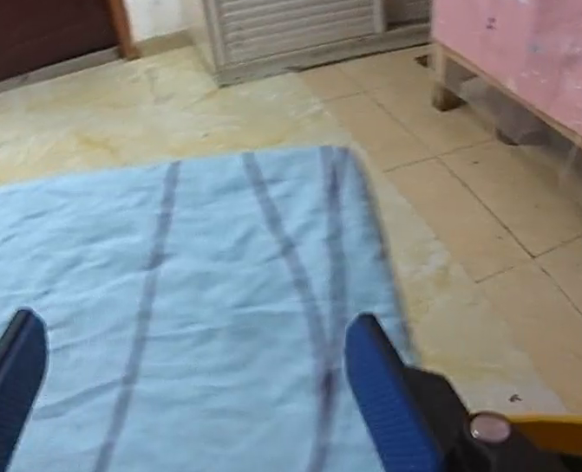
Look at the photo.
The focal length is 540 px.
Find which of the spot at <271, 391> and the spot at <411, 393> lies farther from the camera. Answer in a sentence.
Comparing the spot at <271, 391> with the spot at <411, 393>, the object at greater depth is the spot at <271, 391>.
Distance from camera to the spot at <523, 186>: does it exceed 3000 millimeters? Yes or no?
no
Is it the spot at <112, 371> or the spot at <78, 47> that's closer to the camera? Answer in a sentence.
In the comparison between the spot at <112, 371> and the spot at <78, 47>, the closer to the camera is the spot at <112, 371>.
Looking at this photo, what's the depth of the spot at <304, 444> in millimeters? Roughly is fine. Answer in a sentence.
Along the camera's viewing axis, the spot at <304, 444> is 192 millimeters out.
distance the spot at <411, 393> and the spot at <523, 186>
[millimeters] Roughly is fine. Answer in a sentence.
A straight line from the spot at <411, 393> to the spot at <523, 186> would be 1556 millimeters long.
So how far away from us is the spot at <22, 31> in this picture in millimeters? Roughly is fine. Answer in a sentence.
The camera is separated from the spot at <22, 31> by 2275 millimeters.
